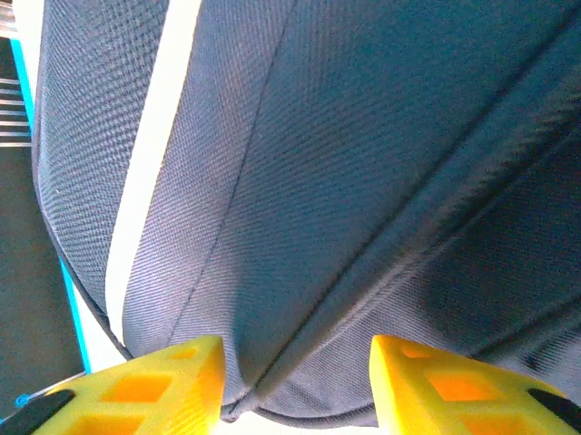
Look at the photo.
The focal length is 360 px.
Measured point to point, the surface at [401, 330] and the surface at [14, 282] are 69.9 cm apart.
Out of the surface at [401, 330] and the surface at [81, 387], closest to the camera is the surface at [81, 387].
Looking at the surface at [424, 360] and the surface at [14, 282], the one further back is the surface at [14, 282].
From the camera's viewpoint, the farther of the surface at [34, 45] and the surface at [170, 361] is the surface at [34, 45].
The depth of the surface at [3, 188] is 58.7 cm.
